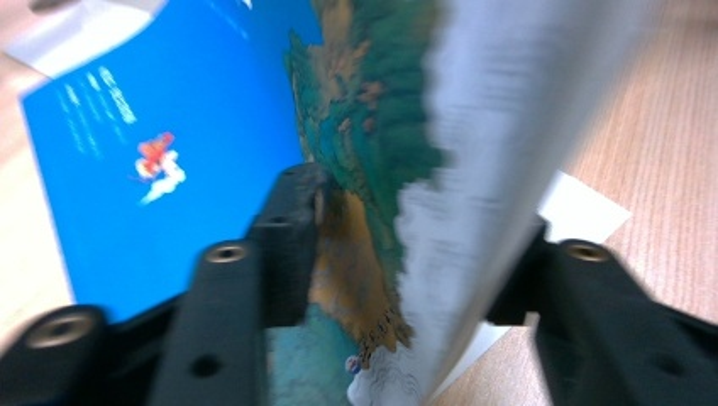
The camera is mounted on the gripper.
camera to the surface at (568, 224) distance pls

14.8 centimetres

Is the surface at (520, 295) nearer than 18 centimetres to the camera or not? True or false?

true

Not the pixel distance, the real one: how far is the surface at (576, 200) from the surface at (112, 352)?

16.3 centimetres

